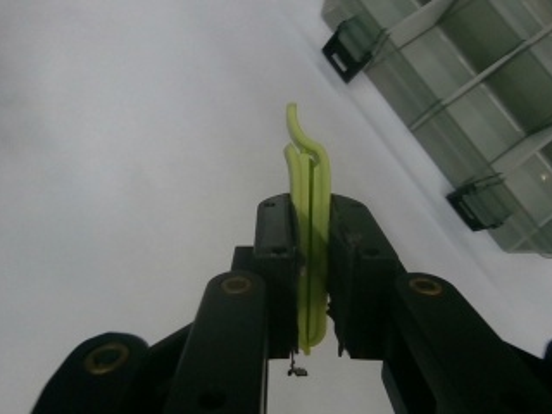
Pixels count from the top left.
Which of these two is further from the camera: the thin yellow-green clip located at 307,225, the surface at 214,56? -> The surface at 214,56, by depth.
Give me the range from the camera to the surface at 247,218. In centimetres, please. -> Close to 22.3 cm.
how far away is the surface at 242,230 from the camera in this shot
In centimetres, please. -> 22.1 cm from the camera.
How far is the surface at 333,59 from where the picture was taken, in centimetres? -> Approximately 23.2 cm.
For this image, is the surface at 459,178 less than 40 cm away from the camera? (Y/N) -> Y
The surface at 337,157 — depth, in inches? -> Roughly 9.1 in.
